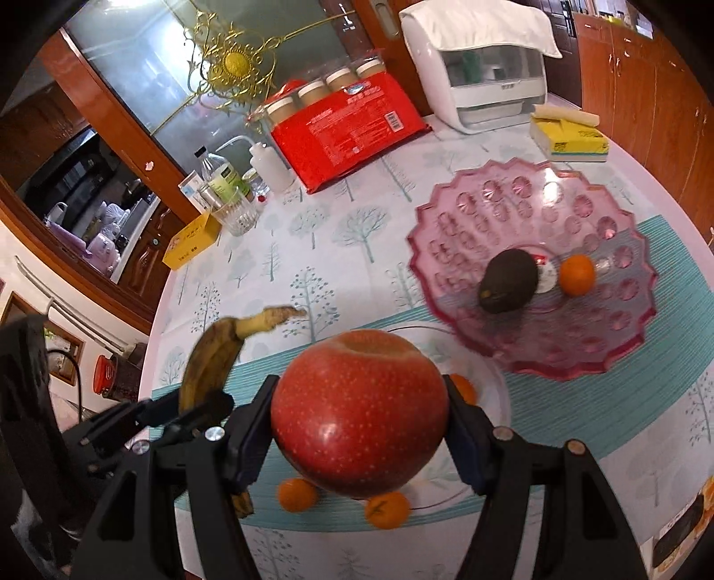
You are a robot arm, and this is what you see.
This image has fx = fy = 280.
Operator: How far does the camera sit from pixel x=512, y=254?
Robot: Approximately 230 mm.
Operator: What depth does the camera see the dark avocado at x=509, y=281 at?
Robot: Approximately 221 mm.
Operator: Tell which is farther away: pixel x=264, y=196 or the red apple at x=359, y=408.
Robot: Pixel x=264, y=196.
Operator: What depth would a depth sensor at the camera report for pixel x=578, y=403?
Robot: Approximately 187 mm.
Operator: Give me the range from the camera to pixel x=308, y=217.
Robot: Approximately 479 mm.
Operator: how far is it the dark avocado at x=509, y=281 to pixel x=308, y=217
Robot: Approximately 373 mm.
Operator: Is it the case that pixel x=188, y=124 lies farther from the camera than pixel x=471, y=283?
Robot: Yep.
